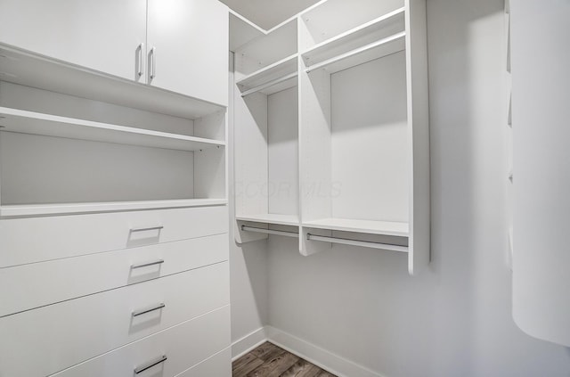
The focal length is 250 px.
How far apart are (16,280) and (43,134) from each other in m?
0.69

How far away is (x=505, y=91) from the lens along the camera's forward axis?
124 cm

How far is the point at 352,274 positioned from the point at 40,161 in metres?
1.92

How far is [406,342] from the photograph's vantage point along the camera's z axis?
1.58 metres

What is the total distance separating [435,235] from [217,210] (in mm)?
1293

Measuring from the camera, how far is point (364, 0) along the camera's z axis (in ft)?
4.70

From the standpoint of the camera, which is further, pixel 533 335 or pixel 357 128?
pixel 357 128

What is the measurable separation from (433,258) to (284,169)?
1261 millimetres

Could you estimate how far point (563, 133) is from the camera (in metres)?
0.55

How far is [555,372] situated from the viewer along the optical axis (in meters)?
1.15

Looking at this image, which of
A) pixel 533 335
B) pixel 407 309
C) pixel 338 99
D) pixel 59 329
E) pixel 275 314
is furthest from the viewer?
pixel 275 314

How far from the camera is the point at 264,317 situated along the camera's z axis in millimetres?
2334

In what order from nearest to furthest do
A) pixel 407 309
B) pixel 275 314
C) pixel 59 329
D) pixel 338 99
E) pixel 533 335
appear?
pixel 533 335, pixel 59 329, pixel 407 309, pixel 338 99, pixel 275 314

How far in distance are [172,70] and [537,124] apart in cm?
146

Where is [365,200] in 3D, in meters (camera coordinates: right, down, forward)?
(0.56, 0.08, 1.73)

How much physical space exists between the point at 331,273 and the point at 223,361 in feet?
3.04

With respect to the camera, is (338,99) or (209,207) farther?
(338,99)

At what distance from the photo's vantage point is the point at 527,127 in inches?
23.1

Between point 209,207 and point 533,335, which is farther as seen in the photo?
point 209,207

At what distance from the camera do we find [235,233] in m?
2.10

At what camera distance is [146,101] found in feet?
4.66

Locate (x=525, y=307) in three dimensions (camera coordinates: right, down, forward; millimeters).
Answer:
(564, 278, 589)

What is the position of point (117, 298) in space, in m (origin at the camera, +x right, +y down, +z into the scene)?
(-0.76, 0.49, 1.13)
